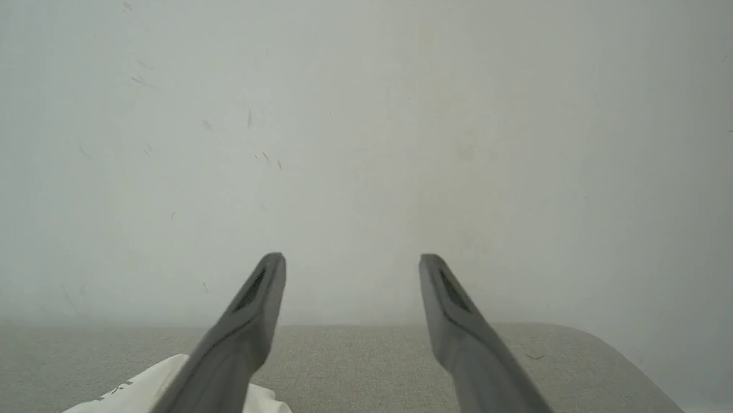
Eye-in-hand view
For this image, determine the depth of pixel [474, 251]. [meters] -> about 0.537 m
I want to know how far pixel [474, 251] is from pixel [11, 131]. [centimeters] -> about 72.7 cm
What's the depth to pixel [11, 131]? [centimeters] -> about 50.5 cm
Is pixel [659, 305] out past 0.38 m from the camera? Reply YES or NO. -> YES
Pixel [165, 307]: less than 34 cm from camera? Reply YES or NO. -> NO
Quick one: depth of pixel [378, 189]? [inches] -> about 20.2 in
